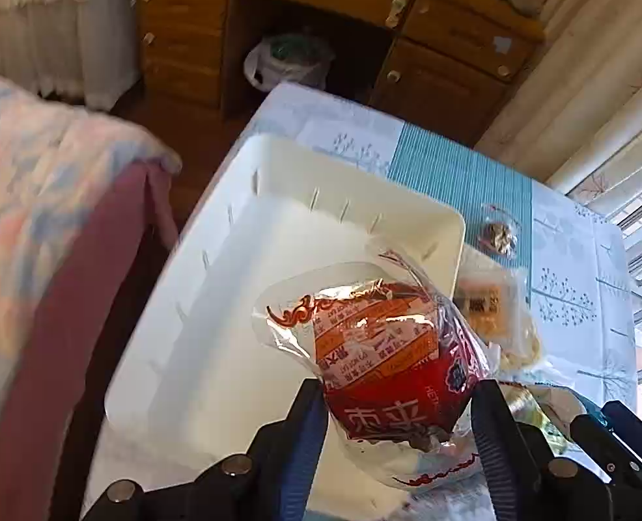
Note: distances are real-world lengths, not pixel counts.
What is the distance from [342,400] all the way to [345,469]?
290 millimetres

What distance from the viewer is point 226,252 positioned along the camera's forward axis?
43.4 centimetres

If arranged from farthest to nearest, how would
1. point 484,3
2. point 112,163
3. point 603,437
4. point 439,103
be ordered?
point 439,103 > point 484,3 > point 112,163 > point 603,437

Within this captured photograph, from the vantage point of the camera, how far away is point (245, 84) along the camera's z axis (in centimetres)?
137.8

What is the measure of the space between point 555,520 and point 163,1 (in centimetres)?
138.2

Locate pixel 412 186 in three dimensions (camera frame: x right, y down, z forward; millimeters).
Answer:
(122, -102, 529)

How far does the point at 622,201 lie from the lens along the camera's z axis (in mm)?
544

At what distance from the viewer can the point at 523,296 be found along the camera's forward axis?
0.38 metres

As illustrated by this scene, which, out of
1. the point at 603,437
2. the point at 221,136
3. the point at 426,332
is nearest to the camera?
the point at 426,332

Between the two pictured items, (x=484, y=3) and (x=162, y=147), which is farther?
(x=484, y=3)

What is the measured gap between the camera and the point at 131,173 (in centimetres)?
62.5

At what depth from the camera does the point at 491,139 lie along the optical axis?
98.6cm

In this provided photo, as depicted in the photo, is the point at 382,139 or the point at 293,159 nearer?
the point at 293,159

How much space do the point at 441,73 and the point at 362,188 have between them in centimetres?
76.6

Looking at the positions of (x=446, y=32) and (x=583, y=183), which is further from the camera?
(x=446, y=32)

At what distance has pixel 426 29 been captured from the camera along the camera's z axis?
893 mm

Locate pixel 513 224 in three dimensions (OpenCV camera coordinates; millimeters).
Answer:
(259, -53, 500)

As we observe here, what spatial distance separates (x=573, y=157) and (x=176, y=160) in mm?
726

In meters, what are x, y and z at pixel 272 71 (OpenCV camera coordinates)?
(-0.188, -0.648, 1.276)

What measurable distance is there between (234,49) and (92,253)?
89.0 centimetres

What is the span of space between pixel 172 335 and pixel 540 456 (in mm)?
359

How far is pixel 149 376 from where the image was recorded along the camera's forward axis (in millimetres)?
335

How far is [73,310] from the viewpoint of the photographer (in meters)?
0.59
